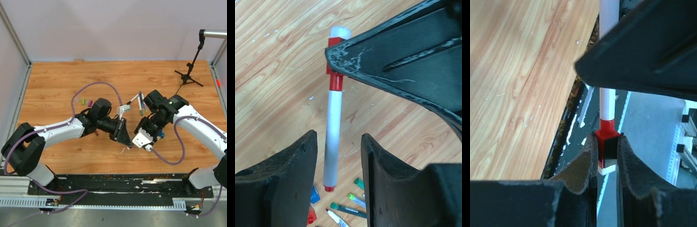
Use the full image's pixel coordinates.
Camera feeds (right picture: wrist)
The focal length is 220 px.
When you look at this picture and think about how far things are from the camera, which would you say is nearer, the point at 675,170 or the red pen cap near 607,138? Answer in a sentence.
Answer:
Out of the point at 675,170 and the red pen cap near 607,138, closest to the camera is the red pen cap near 607,138.
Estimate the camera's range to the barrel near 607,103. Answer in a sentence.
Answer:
The range from the camera to the barrel near 607,103 is 13.0cm.
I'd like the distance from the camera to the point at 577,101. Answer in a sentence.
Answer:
The distance from the camera to the point at 577,101 is 33.0cm.
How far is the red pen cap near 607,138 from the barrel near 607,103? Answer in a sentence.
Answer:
The distance of the red pen cap near 607,138 from the barrel near 607,103 is about 2.1cm.
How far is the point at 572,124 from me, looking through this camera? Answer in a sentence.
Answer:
The point at 572,124 lies at roughly 32.2cm from the camera.
